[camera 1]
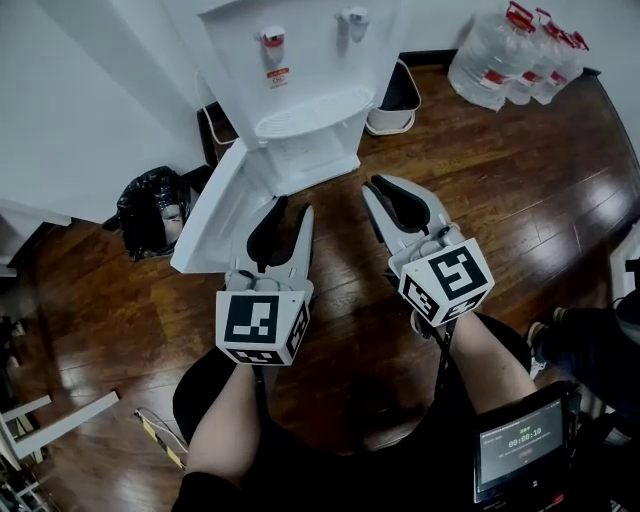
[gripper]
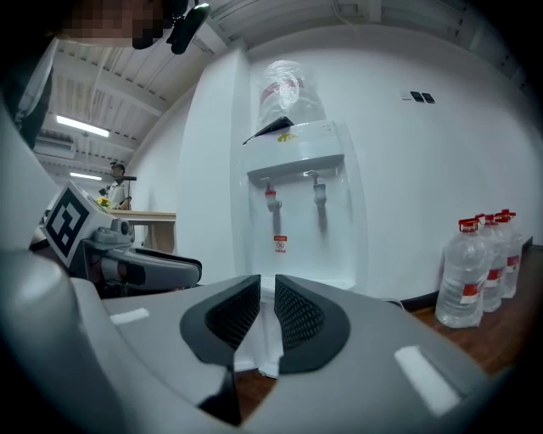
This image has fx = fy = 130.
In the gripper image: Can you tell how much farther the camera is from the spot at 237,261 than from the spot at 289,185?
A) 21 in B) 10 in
B)
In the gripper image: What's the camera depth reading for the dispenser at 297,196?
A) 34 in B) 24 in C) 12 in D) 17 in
C)
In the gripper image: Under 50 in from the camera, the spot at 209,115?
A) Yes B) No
A)
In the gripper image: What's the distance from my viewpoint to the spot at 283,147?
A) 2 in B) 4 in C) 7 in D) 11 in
D)
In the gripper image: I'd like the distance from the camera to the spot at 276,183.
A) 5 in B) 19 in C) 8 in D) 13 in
D)
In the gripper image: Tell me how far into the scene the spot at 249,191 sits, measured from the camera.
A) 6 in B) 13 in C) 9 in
B)
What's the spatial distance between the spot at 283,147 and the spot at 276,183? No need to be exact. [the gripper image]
4 in
